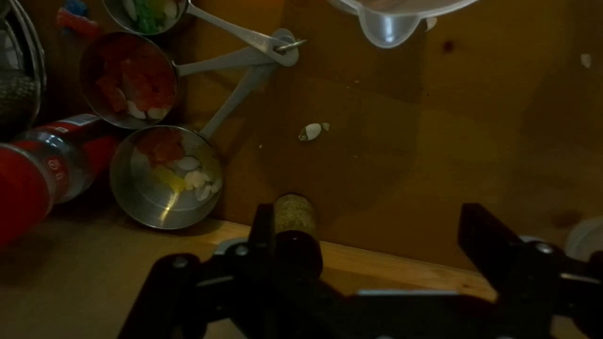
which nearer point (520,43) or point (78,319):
point (78,319)
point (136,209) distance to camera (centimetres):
29.1
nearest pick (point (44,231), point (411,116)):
point (44,231)
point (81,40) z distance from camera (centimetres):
28.3
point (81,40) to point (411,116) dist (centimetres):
28.9
